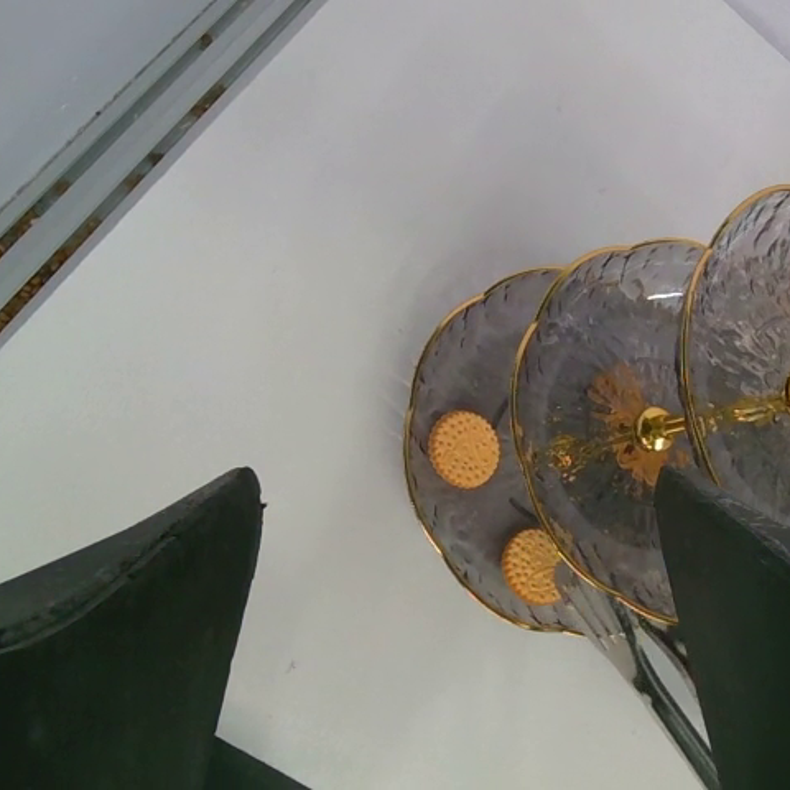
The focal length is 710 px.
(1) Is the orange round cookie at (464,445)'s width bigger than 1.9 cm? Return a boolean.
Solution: True
